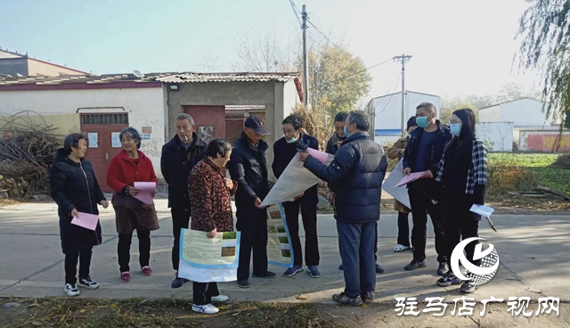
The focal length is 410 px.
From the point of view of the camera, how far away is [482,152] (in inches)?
156

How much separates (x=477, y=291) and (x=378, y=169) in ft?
5.41

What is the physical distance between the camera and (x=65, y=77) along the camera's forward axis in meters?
13.3

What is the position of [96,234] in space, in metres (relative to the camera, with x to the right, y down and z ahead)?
(-1.97, 0.74, 4.25)

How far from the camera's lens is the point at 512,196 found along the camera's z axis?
10.6m

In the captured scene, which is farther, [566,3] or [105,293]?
[566,3]

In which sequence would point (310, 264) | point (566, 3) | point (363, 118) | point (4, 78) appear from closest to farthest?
point (363, 118)
point (310, 264)
point (566, 3)
point (4, 78)

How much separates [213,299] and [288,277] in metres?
1.00

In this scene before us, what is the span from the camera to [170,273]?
4.86 meters

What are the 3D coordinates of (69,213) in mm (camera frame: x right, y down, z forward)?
(-2162, 495, 4062)

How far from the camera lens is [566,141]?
131 feet

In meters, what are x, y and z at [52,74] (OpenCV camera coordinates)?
(-18.07, -6.97, 31.61)

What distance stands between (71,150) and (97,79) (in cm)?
924

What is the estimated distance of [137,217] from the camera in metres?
4.52

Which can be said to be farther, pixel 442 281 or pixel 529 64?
pixel 529 64

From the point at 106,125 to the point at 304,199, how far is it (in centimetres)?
914

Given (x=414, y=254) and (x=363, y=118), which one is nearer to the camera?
(x=363, y=118)

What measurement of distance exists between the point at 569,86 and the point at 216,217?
10.8 metres

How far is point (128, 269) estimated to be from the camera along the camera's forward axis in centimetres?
466

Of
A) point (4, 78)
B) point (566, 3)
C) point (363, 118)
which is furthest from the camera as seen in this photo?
point (4, 78)

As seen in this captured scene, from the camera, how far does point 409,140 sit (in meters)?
4.94

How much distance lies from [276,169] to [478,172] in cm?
211

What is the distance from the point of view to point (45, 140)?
38.0ft
